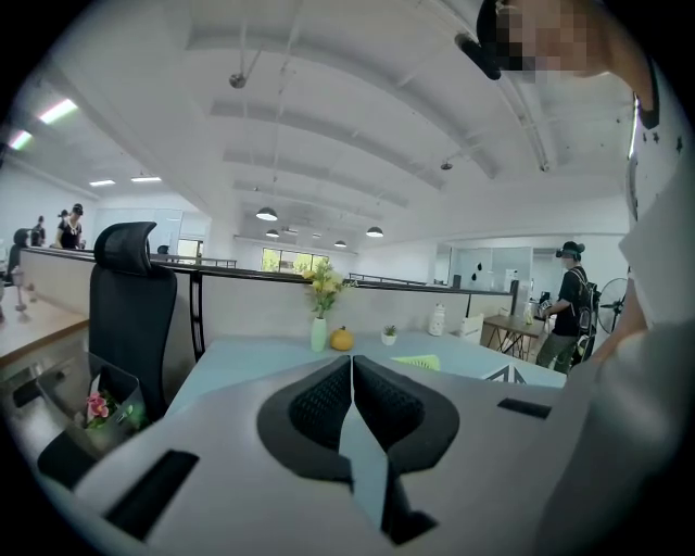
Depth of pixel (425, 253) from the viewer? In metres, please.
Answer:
4.61 m
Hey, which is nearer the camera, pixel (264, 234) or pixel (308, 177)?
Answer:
Pixel (308, 177)
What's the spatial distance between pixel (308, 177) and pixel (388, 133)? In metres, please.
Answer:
2.19 m
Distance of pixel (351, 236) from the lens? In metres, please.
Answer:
6.23 m
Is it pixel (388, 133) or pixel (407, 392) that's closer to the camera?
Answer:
Pixel (407, 392)
